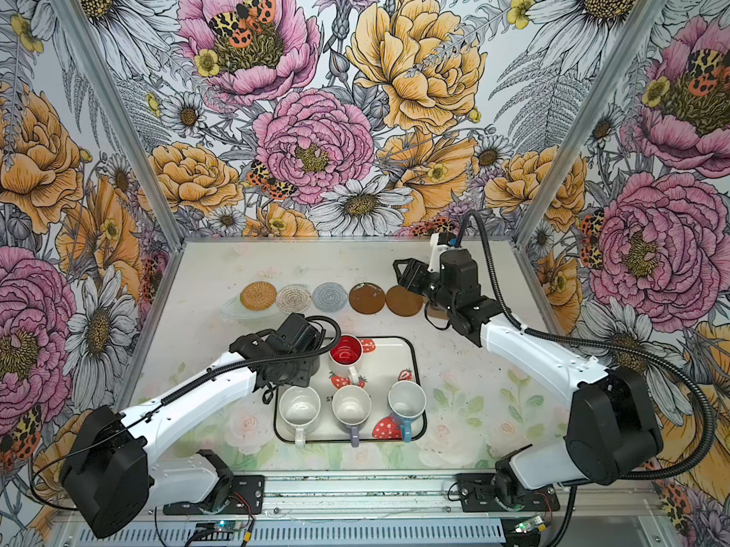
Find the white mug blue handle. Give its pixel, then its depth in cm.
(402, 395), 80.1 cm
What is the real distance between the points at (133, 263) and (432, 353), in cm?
87.0
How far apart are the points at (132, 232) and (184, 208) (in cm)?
21.4
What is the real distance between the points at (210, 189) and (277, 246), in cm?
29.0
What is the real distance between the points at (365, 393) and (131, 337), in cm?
67.8
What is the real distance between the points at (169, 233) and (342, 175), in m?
0.624
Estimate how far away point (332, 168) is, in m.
1.083
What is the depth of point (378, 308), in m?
1.064
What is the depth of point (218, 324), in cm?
104.4
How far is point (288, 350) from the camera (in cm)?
63.2
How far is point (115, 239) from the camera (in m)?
0.938
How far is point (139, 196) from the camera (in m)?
1.057
